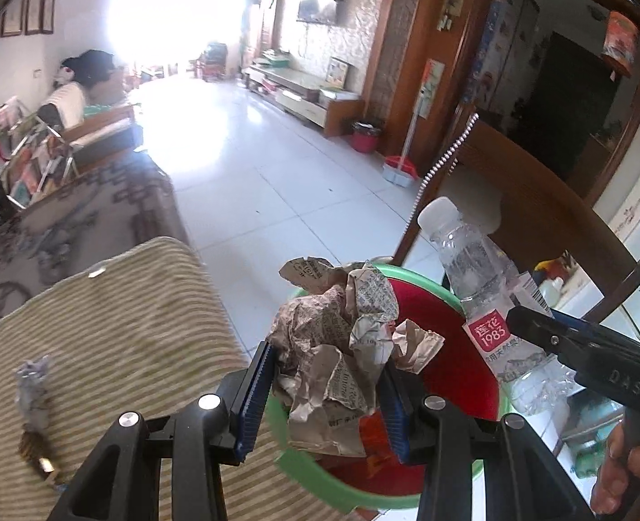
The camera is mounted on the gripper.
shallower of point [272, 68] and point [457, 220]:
point [457, 220]
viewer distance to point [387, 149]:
2.16m
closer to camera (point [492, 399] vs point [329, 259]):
point [492, 399]
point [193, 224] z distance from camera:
1.43m
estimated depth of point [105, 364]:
0.22m
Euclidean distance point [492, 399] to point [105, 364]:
0.42m
